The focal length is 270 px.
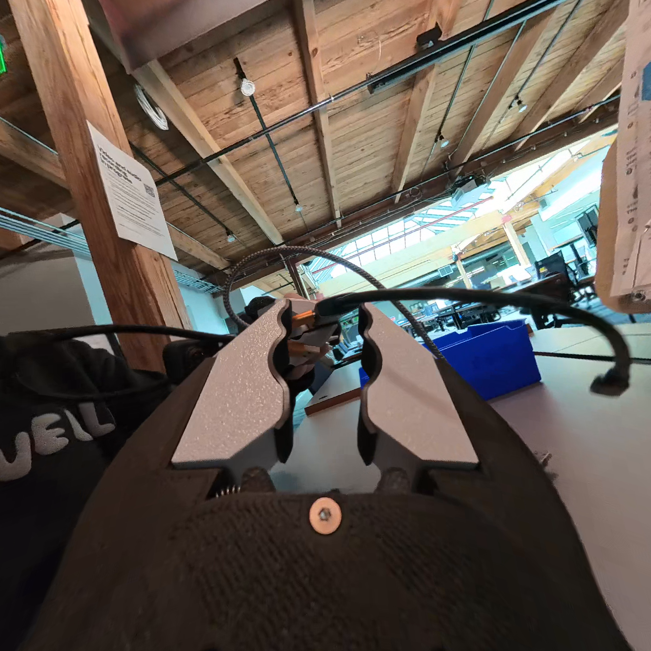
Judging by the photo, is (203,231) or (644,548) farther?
(203,231)

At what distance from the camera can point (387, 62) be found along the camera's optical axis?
2.818 meters

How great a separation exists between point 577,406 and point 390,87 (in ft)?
13.186

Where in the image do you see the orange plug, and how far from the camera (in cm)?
(303, 318), 16.6 cm

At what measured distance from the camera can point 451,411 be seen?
0.244ft

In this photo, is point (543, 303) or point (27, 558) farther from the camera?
point (27, 558)

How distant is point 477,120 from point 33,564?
5.822 metres

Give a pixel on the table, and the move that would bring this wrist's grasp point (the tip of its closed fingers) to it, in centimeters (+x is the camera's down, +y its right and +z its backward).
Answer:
[563, 458], offset (13.6, 21.7, -9.7)

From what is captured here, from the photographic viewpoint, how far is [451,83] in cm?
345.8

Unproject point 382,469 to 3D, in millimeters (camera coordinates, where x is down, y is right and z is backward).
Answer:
(39, 16, -74)

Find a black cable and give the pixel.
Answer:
(493, 299)

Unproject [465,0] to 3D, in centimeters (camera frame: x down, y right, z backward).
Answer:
(-301.2, 130.1, -253.4)

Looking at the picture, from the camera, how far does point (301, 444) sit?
0.595 metres

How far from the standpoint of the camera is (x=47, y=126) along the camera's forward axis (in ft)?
7.241

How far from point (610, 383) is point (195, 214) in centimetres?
455.2

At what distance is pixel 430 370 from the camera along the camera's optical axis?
0.287 feet

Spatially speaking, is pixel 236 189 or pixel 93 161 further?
pixel 236 189

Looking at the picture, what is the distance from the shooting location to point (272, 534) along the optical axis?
47 millimetres

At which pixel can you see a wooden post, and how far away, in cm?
(88, 176), 92.7 cm

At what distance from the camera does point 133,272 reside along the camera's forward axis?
2.951 ft

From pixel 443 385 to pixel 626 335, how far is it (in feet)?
2.145

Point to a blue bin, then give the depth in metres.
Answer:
(486, 355), 0.439 metres
